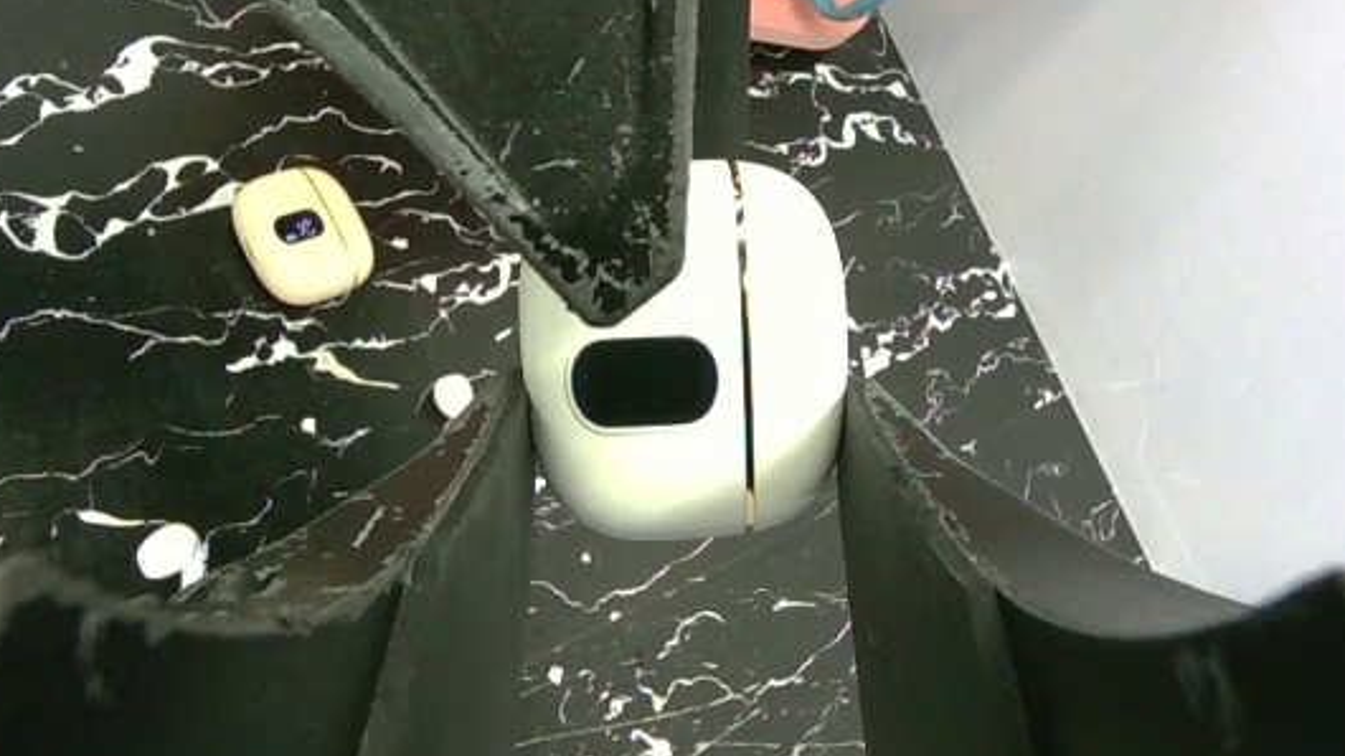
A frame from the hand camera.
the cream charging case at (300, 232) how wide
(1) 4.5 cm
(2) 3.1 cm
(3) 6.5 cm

1

